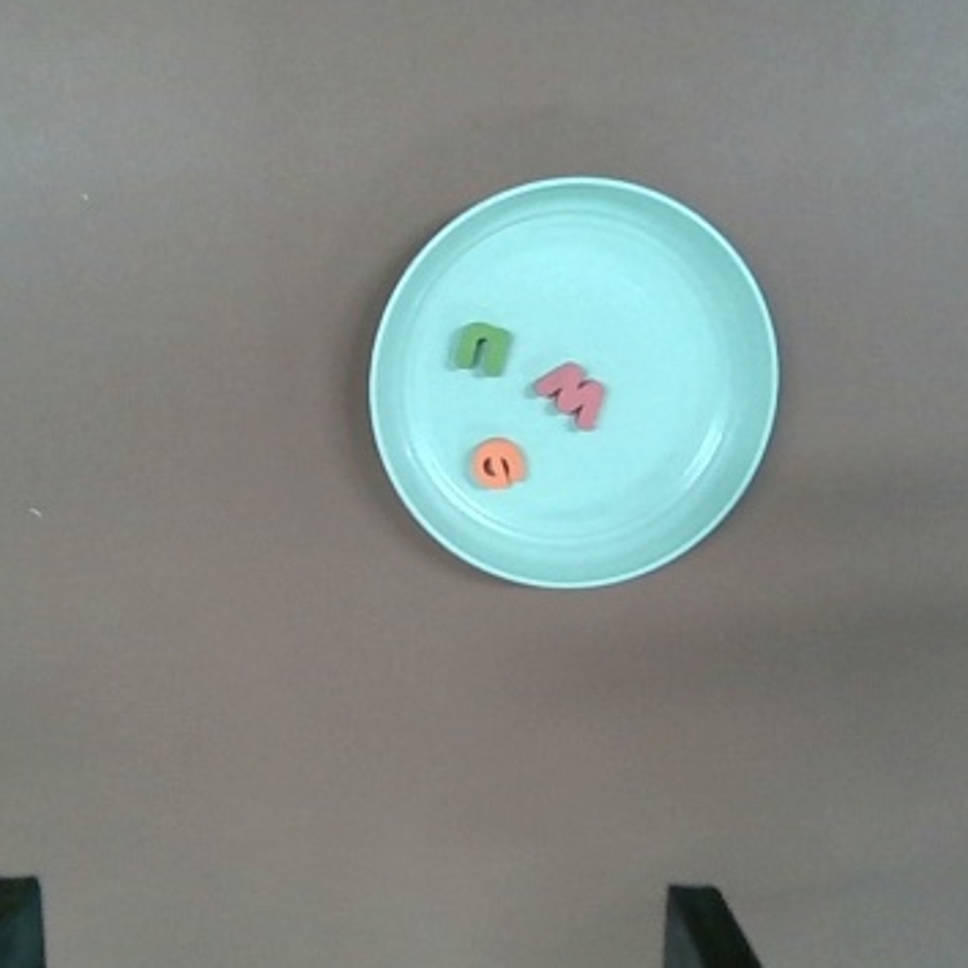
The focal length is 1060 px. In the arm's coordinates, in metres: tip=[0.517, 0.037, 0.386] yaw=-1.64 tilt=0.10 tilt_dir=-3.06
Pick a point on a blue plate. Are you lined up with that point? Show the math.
Blue plate: pixel (619, 299)
Going straight down, the gripper lands at: (391, 487)
Offset right in the image ~ 0.114 m
Offset up in the image ~ 0.088 m
Image right, in the arm's axes = (cos(yaw), sin(yaw)) = (cos(-1.64), sin(-1.64)) = (-0.069, -0.998)
Image up, in the arm's axes = (-sin(yaw), cos(yaw)) = (0.998, -0.069)
Move = offset right * image right + offset up * image up = 0.114 * (-0.069, -0.998) + 0.088 * (0.998, -0.069) = (0.080, -0.120) m
New position = tip + move = (0.517, 0.037) + (0.080, -0.120) = (0.597, -0.083) m
Distance to move = sqrt(0.080**2 + (-0.120)**2) = 0.144 m
Lined up (within 0.02 m)? 0.144 >= 0.02, so no
